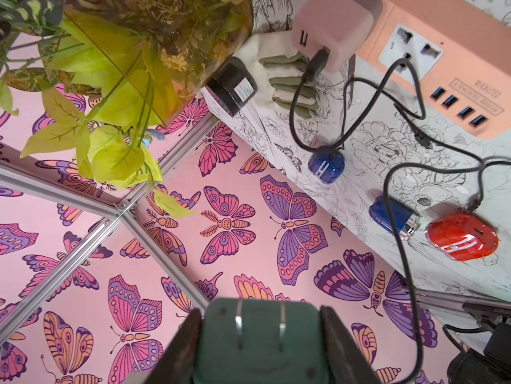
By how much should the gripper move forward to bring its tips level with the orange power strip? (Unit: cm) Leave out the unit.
9.9

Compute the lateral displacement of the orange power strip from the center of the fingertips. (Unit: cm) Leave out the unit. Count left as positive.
-13.5

